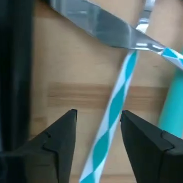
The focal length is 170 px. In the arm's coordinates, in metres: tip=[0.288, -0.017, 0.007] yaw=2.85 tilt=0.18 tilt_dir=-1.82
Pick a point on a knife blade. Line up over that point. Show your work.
Knife blade: pixel (92, 20)
Going straight down, the gripper lands at: (100, 110)
Offset right in the picture ≈ -0.006 m
Offset up in the picture ≈ 0.066 m
Picture right, in the arm's axes = (cos(yaw), sin(yaw)) = (cos(2.85), sin(2.85)) = (-0.958, 0.287)
Picture up, in the arm's axes = (-sin(yaw), cos(yaw)) = (-0.287, -0.958)
Move = offset right × picture right + offset up × picture up = -0.006 × (-0.958, 0.287) + 0.066 × (-0.287, -0.958) = (-0.013, -0.065) m
New position = tip + move = (0.288, -0.017) + (-0.013, -0.065) = (0.275, -0.082) m
Length of the move = √((-0.013)² + (-0.065)²) = 0.066 m
Lined up to begin with (within 0.02 m)? 0.066 ≥ 0.02, so no
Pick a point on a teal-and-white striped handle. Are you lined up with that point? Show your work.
Teal-and-white striped handle: pixel (117, 104)
Going straight down, the gripper lands at: (100, 110)
Offset right in the picture ≈ 0.013 m
Offset up in the picture ≈ 0.007 m
Picture right, in the arm's axes = (cos(yaw), sin(yaw)) = (cos(2.85), sin(2.85)) = (-0.958, 0.287)
Picture up, in the arm's axes = (-sin(yaw), cos(yaw)) = (-0.287, -0.958)
Move = offset right × picture right + offset up × picture up = 0.013 × (-0.958, 0.287) + 0.007 × (-0.287, -0.958) = (-0.014, -0.003) m
New position = tip + move = (0.288, -0.017) + (-0.014, -0.003) = (0.274, -0.020) m
Length of the move = √((-0.014)² + (-0.003)²) = 0.014 m
Lined up (within 0.02 m)? 0.014 < 0.02, so yes
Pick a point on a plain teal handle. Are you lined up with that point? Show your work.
Plain teal handle: pixel (177, 101)
Going straight down, the gripper lands at: (100, 110)
Offset right in the picture ≈ 0.051 m
Offset up in the picture ≈ 0.011 m
Picture right, in the arm's axes = (cos(yaw), sin(yaw)) = (cos(2.85), sin(2.85)) = (-0.958, 0.287)
Picture up, in the arm's axes = (-sin(yaw), cos(yaw)) = (-0.287, -0.958)
Move = offset right × picture right + offset up × picture up = 0.051 × (-0.958, 0.287) + 0.011 × (-0.287, -0.958) = (-0.052, 0.004) m
New position = tip + move = (0.288, -0.017) + (-0.052, 0.004) = (0.236, -0.013) m
Length of the move = √((-0.052)² + 0.004²) = 0.052 m
Lined up (within 0.02 m)? 0.052 ≥ 0.02, so no
